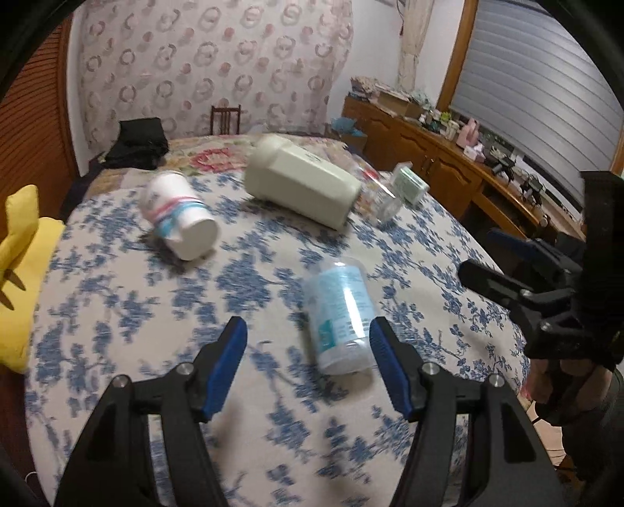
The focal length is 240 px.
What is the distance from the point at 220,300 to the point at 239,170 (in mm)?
871

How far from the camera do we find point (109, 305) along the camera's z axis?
17.0 centimetres

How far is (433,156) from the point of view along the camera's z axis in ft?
4.203

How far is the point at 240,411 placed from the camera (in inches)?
5.68

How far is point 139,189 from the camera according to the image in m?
0.300

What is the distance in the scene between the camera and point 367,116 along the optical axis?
1.749m

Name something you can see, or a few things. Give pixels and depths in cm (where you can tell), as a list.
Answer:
- white paper cup [177, 214]: 20.1 cm
- clear plastic cup [342, 319]
- bed [188, 161]: 94.3 cm
- big cream container [299, 183]: 26.6 cm

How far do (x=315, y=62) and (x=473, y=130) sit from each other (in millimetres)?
1369

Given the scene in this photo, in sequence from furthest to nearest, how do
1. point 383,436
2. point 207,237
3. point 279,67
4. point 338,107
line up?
point 338,107 > point 279,67 > point 207,237 > point 383,436

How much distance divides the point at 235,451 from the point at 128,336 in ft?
0.431

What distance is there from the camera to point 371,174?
1.077ft

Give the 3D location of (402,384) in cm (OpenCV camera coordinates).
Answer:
(3.1, 4.2, 6.8)

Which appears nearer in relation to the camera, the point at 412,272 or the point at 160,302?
the point at 160,302

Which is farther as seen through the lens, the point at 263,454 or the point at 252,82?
the point at 252,82

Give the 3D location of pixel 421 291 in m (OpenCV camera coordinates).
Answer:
(0.132, 0.039, 0.262)

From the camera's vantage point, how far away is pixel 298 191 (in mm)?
273

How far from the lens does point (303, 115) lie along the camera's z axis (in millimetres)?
1881

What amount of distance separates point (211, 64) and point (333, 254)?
1.953m
